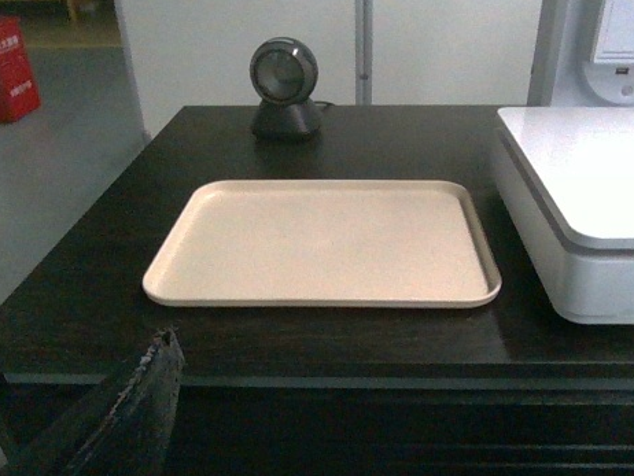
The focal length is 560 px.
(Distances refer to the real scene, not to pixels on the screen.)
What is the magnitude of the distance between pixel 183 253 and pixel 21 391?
0.17 m

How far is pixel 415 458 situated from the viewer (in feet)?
1.42

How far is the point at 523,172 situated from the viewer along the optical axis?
48.0 cm

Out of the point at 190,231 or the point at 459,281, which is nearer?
the point at 459,281

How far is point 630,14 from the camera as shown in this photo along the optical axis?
22.32 inches

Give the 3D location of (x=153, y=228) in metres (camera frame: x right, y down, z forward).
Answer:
(-0.166, -0.010, 0.577)

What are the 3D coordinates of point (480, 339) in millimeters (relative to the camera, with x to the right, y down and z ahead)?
(123, 76, 406)

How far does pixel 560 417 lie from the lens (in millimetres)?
402

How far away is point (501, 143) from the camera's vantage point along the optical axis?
0.56 meters

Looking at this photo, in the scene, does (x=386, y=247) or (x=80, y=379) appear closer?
(x=80, y=379)

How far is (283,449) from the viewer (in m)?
0.44

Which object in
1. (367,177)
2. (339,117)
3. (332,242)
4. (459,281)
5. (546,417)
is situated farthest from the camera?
(339,117)

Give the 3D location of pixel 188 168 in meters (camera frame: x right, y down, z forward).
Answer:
(-0.160, -0.088, 0.704)

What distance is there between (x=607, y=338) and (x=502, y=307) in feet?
0.26

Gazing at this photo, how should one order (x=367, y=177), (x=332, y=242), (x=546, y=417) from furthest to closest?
(x=367, y=177), (x=332, y=242), (x=546, y=417)

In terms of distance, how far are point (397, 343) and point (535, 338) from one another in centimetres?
10.4

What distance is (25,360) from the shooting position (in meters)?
0.42

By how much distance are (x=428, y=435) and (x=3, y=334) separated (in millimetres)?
338

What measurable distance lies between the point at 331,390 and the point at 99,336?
18.3cm

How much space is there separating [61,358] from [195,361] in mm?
101

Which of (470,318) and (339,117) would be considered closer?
(470,318)

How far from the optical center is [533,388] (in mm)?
400

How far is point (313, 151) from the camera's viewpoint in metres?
0.73
